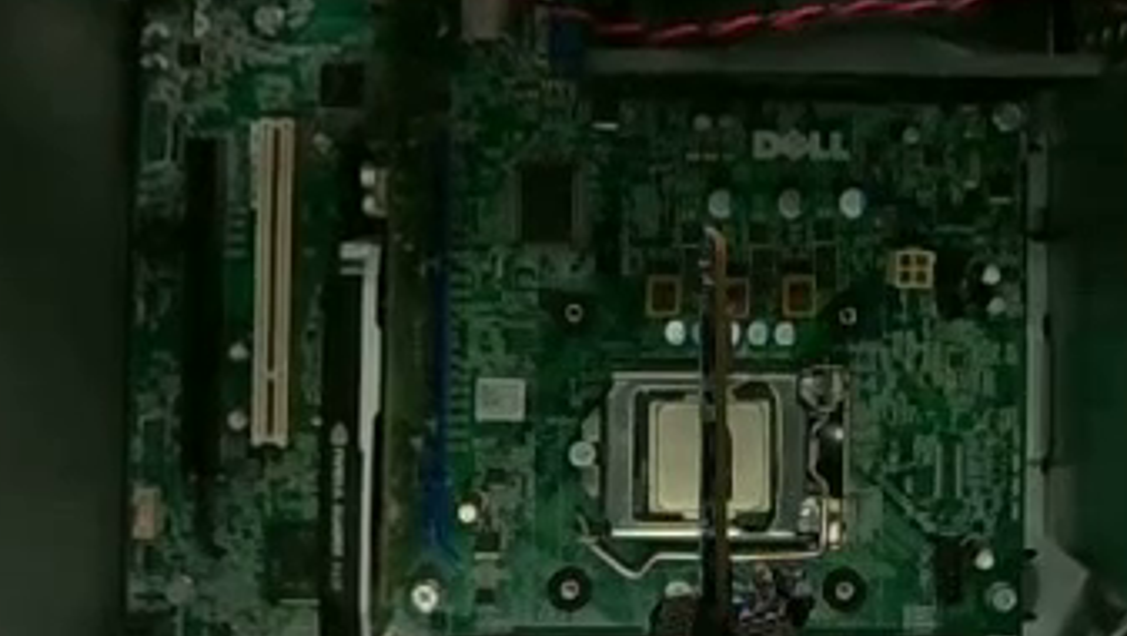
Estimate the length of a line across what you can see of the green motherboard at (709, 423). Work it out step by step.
True size: about 24.3 cm
Edges: (131, 411), (1024, 431)
Apparent size = sqrt((1024 - 131)^2 + (431 - 411)^2) = 893 px
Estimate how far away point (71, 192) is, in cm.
31.5
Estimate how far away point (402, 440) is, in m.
0.301
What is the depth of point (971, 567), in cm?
36.2
